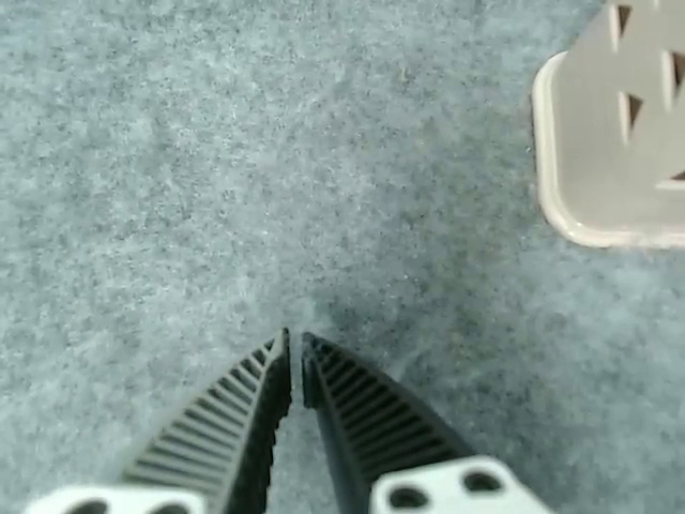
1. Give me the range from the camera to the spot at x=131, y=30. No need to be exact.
15 cm
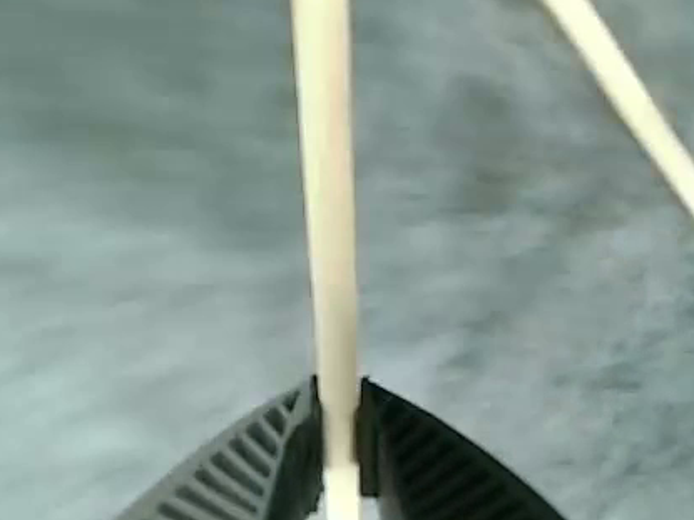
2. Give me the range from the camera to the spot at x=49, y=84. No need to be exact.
11 cm
